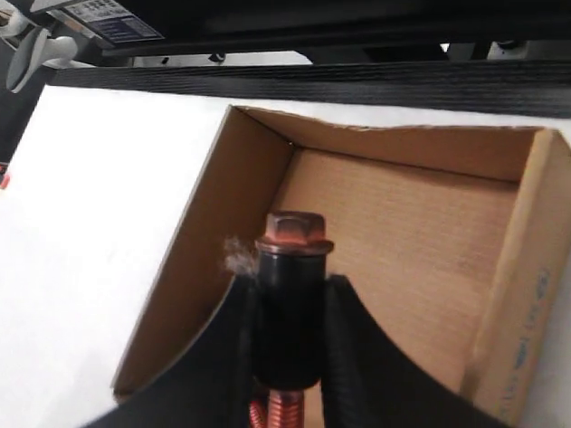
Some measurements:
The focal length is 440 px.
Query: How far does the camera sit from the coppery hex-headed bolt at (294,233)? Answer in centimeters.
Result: The camera is 10.4 centimeters from the coppery hex-headed bolt at (294,233).
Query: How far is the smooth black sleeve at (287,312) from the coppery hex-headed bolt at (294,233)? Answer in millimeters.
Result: That's roughly 18 millimeters.
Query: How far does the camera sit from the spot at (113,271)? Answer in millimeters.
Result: The depth is 342 millimeters.
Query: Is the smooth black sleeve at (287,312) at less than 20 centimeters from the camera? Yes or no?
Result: Yes
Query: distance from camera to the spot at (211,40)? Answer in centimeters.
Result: The depth is 37.6 centimeters.
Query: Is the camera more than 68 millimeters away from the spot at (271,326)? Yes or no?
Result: Yes
